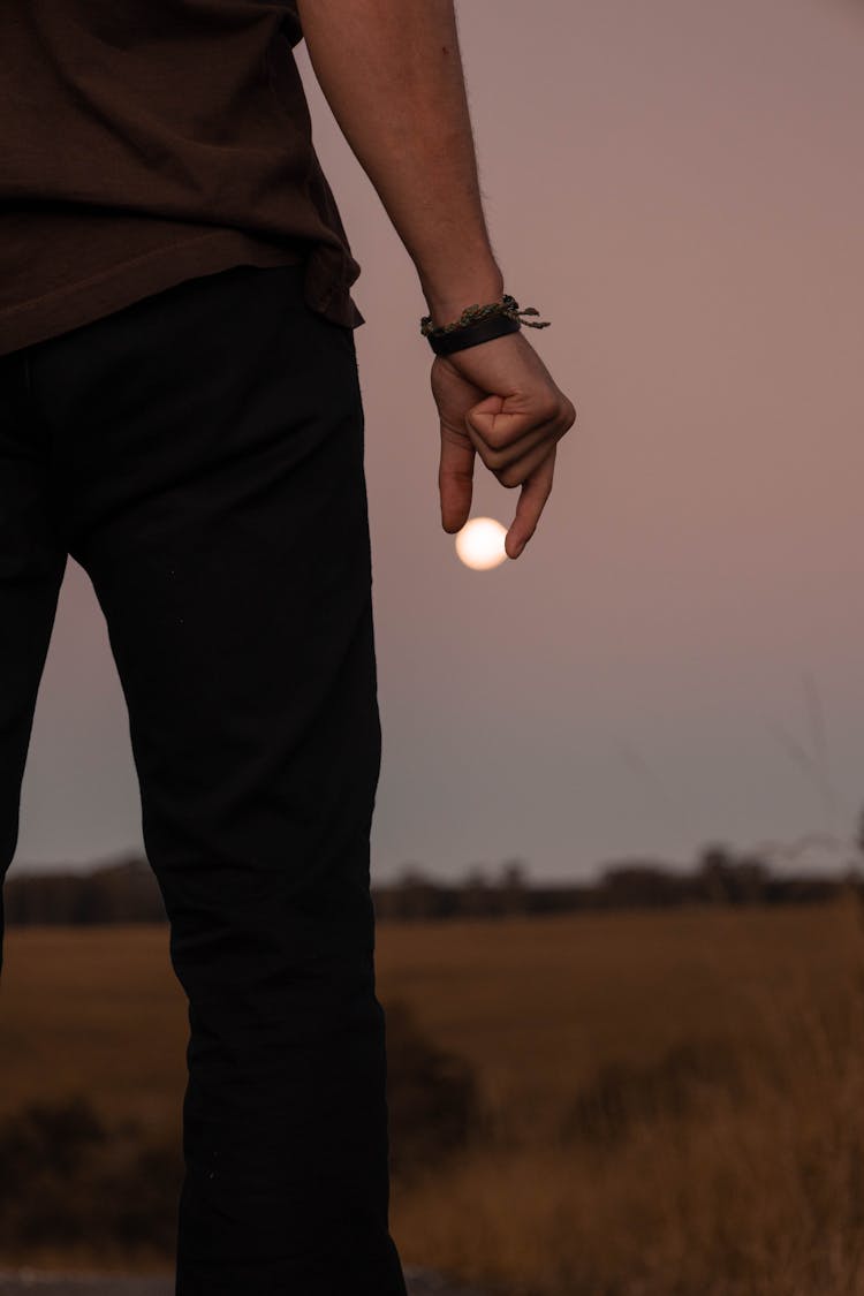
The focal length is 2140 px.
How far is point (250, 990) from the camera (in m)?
1.481
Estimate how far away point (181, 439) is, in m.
1.453
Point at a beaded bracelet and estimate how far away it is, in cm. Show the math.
Position in the image: (478, 325)
Edges: (424, 335), (537, 310)
Size in pixels = √((537 - 424)² + (335 - 310)²) = 116 px
Physical size ≈ 8.4 cm
Distance = focal length × physical size / size in pixels = 2140 × 8.4 / 116 = 155.0 cm
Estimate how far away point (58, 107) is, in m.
1.452
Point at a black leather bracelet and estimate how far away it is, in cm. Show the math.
Position in the image: (472, 333)
Edges: (430, 345), (520, 320)
Size in pixels = √((520 - 430)² + (345 - 320)²) = 93 px
Physical size ≈ 6.7 cm
Distance = focal length × physical size / size in pixels = 2140 × 6.7 / 93 = 154.2 cm
